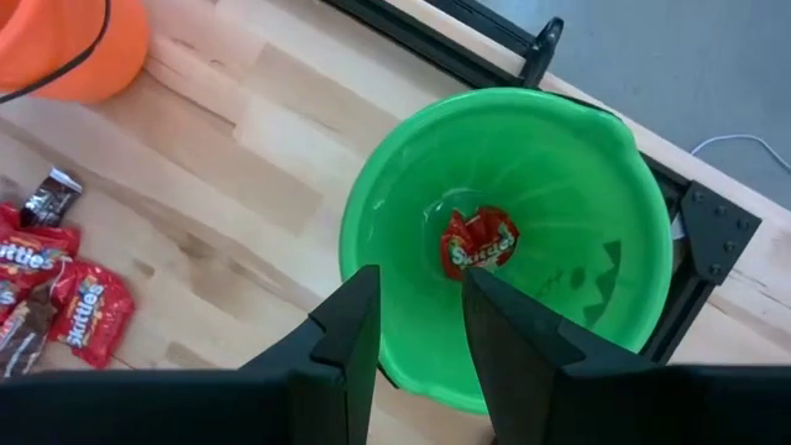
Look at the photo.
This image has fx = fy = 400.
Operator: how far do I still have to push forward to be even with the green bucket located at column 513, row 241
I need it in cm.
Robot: approximately 18 centimetres
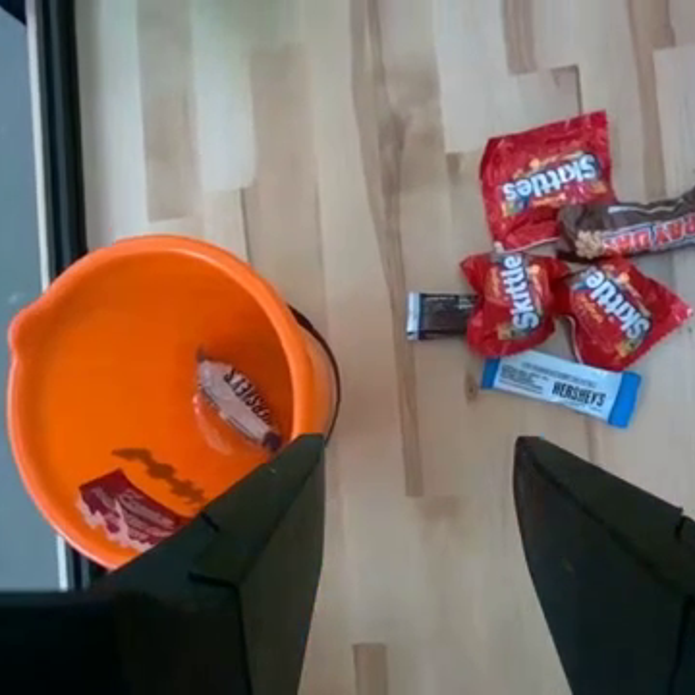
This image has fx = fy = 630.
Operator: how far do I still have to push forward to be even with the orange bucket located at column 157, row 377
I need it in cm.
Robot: approximately 28 centimetres
